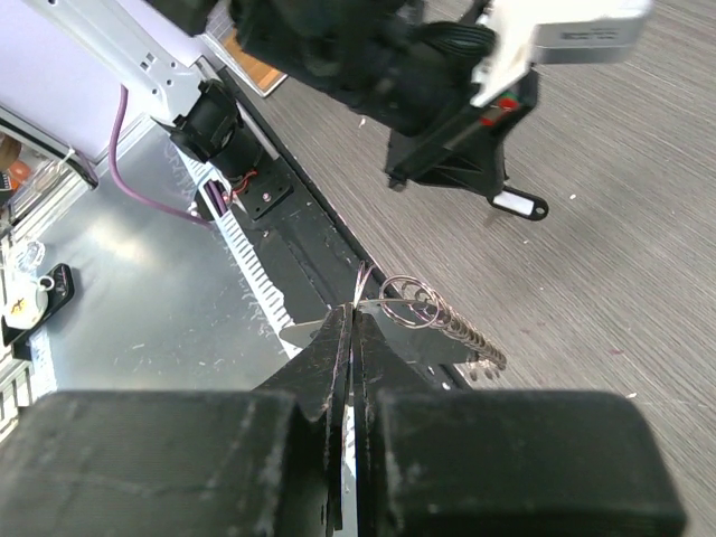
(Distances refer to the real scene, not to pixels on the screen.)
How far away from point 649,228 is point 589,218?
4.9cm

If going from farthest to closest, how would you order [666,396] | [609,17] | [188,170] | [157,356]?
[188,170]
[157,356]
[666,396]
[609,17]

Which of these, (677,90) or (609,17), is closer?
(609,17)

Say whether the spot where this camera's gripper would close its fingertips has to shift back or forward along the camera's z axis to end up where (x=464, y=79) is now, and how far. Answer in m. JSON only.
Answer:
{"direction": "forward", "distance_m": 0.072}

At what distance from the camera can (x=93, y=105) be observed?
0.743 metres

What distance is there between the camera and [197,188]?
65.5 cm

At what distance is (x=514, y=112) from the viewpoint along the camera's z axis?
217mm

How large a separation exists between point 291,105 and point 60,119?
414 mm

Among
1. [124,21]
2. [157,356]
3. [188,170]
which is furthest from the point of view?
[188,170]

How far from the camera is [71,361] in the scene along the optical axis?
0.632m

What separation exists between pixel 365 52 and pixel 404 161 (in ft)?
0.235

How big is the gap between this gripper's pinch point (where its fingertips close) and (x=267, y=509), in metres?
0.116

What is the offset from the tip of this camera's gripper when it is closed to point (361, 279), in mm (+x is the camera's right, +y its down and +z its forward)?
(5, -6, 325)

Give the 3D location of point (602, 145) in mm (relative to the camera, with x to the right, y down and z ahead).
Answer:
(236, -119, 422)

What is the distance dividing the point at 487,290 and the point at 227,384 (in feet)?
1.012

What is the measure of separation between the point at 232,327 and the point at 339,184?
219mm

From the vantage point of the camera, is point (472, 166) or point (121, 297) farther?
point (121, 297)

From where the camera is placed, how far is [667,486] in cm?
3.1

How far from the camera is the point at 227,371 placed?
1.672 feet

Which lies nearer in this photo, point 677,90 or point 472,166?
point 472,166

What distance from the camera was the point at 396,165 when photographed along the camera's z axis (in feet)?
0.860

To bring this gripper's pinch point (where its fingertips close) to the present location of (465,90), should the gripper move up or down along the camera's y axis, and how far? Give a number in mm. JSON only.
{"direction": "up", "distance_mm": 107}

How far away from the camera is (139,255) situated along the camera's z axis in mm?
654

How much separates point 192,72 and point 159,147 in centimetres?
30.7

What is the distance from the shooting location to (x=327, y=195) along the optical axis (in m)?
0.547

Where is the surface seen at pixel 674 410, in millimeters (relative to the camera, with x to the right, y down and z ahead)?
(237, 107, 327)

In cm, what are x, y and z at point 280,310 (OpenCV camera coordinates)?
(-9.2, 4.9, 51.1)
